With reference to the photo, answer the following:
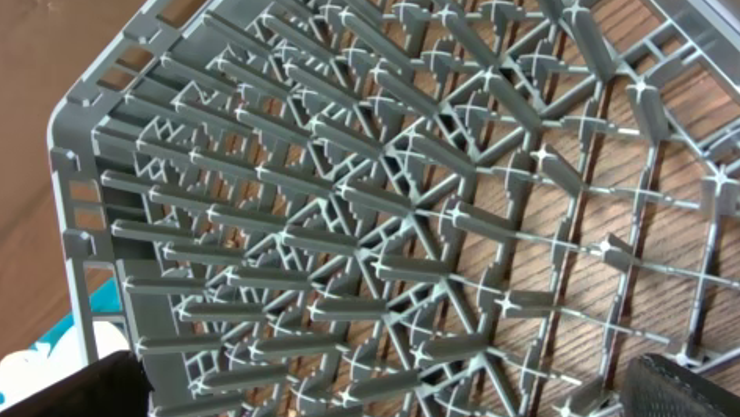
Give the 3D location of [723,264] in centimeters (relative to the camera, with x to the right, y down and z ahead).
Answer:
(18.5, 2.9, 26.1)

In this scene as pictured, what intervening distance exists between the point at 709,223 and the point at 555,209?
3.21 inches

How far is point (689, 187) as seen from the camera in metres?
0.28

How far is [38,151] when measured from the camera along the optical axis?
62.5 centimetres

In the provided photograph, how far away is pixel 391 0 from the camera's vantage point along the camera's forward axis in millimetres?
415

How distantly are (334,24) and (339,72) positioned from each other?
4.6 cm

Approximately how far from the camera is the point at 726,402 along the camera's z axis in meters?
0.07

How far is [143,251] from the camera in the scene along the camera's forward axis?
1.624ft

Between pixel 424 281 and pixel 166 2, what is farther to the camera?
pixel 166 2

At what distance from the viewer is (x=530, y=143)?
12.72 inches

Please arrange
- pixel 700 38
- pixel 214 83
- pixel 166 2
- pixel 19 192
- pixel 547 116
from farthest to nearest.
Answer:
pixel 19 192 → pixel 214 83 → pixel 166 2 → pixel 547 116 → pixel 700 38

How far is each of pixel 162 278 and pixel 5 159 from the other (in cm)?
32.3

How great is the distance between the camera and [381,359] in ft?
1.17

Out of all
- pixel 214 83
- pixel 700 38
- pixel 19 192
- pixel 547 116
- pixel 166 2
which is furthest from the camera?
pixel 19 192

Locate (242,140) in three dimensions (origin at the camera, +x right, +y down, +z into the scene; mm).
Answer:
(-117, -63, 471)

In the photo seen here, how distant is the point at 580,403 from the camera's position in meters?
0.28

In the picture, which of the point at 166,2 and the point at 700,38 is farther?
the point at 166,2

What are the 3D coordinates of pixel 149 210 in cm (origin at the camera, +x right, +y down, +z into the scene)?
(-22.2, 0.2, 52.0)

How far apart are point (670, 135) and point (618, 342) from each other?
0.394 ft

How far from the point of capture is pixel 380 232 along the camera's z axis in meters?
0.37

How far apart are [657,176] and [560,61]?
0.306ft

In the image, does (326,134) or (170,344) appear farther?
(170,344)

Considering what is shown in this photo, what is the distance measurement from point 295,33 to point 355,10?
54 mm
